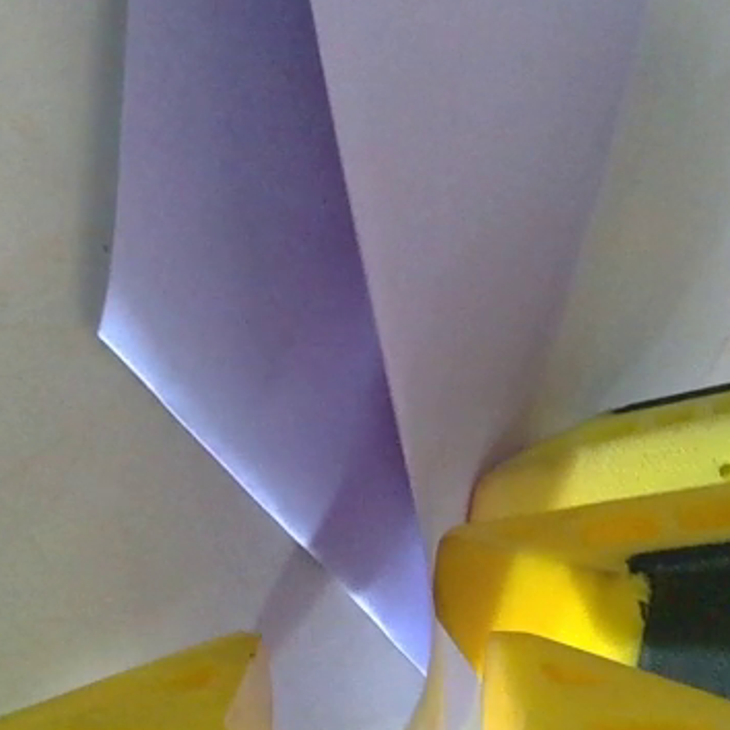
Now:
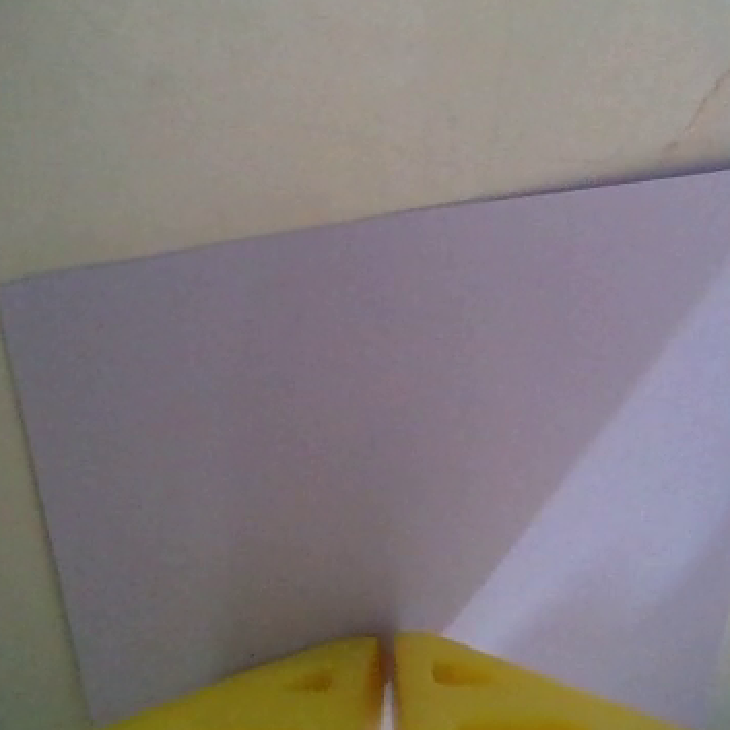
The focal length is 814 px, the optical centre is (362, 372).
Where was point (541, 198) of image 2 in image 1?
out of view
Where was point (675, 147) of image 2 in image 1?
out of view
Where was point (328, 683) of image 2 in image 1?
on the gripper
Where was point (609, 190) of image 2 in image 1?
out of view
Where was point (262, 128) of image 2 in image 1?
out of view
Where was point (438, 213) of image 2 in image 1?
out of view
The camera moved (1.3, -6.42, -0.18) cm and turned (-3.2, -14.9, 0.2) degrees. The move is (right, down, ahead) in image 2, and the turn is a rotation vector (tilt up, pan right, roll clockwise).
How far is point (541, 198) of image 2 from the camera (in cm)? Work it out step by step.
Match in image 1: out of view, so can't triangulate
Depth by eye ≈ 8.1 cm
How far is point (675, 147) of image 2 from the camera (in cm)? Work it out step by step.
Match in image 1: out of view, so can't triangulate
Depth by eye ≈ 8.9 cm
